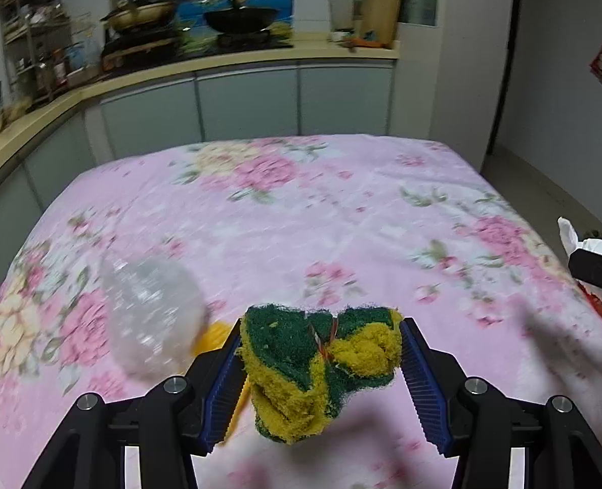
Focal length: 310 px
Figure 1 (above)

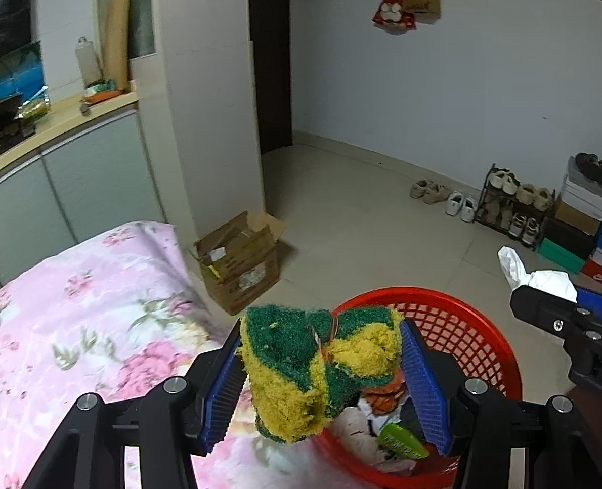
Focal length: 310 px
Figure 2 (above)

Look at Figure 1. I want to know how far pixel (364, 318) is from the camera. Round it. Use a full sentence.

Looking through the camera, pixel (364, 318) is about 10 cm away.

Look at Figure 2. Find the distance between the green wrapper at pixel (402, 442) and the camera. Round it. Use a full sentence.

The z-distance from the camera to the green wrapper at pixel (402, 442) is 26 cm.

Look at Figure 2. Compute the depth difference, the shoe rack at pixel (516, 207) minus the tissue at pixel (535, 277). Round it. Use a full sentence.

The depth gap between the tissue at pixel (535, 277) and the farther shoe rack at pixel (516, 207) is 120 cm.

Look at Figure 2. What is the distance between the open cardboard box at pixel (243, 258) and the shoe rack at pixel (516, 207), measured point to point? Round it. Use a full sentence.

Going straight from the open cardboard box at pixel (243, 258) to the shoe rack at pixel (516, 207) covers 136 cm.

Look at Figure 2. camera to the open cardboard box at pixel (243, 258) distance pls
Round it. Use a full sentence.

Along the camera's viewing axis, the open cardboard box at pixel (243, 258) is 105 cm out.

